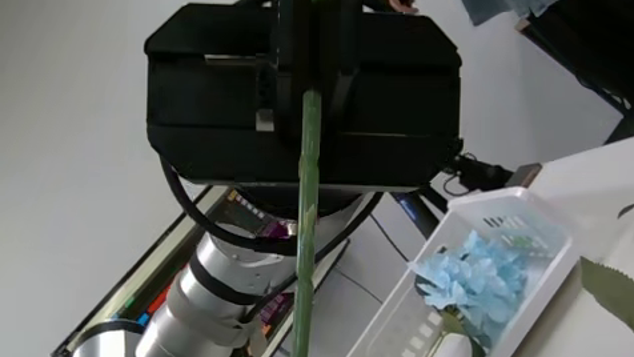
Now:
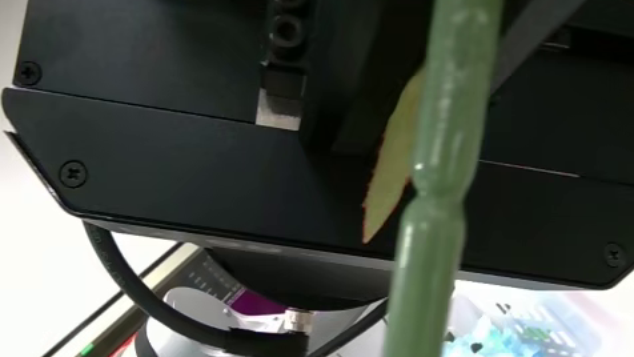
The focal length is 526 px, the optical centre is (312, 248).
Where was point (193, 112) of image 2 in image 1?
[227, 127]
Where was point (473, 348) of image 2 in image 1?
[462, 257]
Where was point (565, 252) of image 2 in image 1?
[399, 171]
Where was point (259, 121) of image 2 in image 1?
[257, 128]
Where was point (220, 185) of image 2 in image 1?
[243, 158]
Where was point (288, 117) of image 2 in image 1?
[269, 124]
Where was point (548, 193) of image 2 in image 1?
[390, 145]
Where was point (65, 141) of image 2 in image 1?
[175, 146]
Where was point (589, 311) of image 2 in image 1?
[553, 215]
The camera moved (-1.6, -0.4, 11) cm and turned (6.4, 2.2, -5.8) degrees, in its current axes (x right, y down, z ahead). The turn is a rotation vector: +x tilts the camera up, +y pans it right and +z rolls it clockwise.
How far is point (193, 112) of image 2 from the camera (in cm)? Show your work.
Match in image 1: (227, 127)
Lens distortion: small
Without the rotation = (227, 127) rotated by (-6.4, -2.2, 5.8) degrees = (218, 178)
Parallax in y = 178 − 112 = 66 px
Pixels from centre = 178 − 248 = -70 px
Depth = (focal length × move down − pixels from centre × move ahead) / parallax = (526 × (-0.4) − (-70) × 11) / 66 = (-210.4 − (-770)) / 66 = 559.6 / 66 = 8.5 cm
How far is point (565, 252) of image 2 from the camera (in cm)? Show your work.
Match in image 1: (399, 171)
Lens distortion: small
Without the rotation = (399, 171) rotated by (-6.4, -2.2, 5.8) degrees = (382, 238)
Parallax in x = 382 − 565 = -183 px
Pixels from centre = 382 − 312 = 70 px
Depth = (focal length × move right − pixels from centre × move ahead) / parallax = (526 × (-1.6) − 70 × 11) / (-183) = (-841.6 − 770) / (-183) = -1611.6 / (-183) = 8.8 cm
